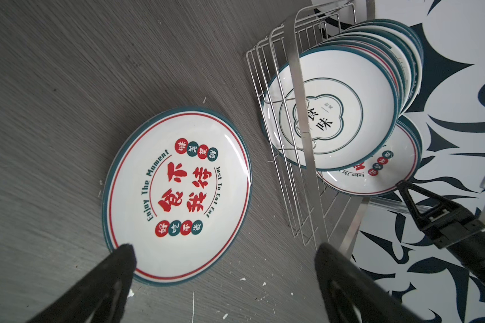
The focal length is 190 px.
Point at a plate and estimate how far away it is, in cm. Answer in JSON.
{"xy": [177, 194], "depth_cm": 23.0}
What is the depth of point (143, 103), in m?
0.221
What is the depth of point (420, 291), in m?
0.651
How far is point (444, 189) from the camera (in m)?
0.663
